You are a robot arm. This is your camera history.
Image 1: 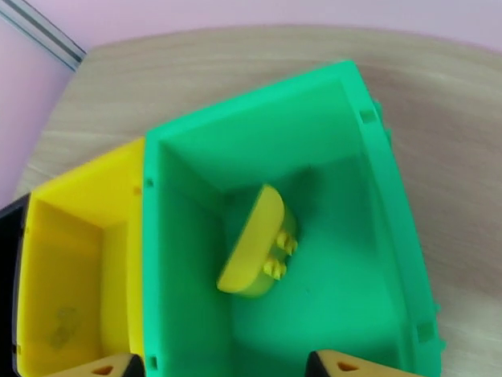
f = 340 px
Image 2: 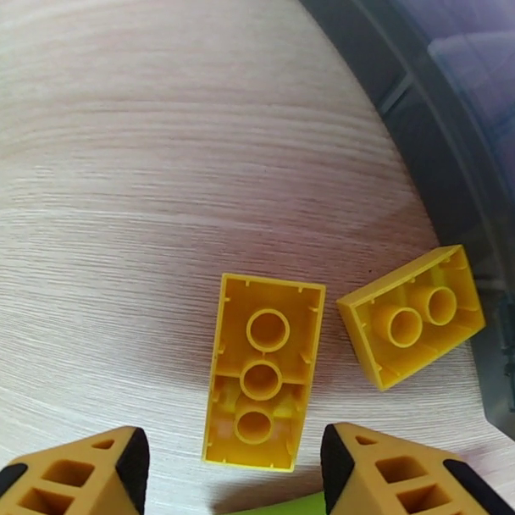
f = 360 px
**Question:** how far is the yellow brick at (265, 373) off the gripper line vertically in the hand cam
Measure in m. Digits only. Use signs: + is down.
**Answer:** -0.004

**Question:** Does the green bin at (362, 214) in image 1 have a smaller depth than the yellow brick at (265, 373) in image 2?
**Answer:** no

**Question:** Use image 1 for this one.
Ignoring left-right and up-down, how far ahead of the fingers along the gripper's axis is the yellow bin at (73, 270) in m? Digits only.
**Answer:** 0.131

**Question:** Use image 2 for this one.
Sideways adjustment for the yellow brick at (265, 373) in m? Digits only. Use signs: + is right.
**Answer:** +0.009

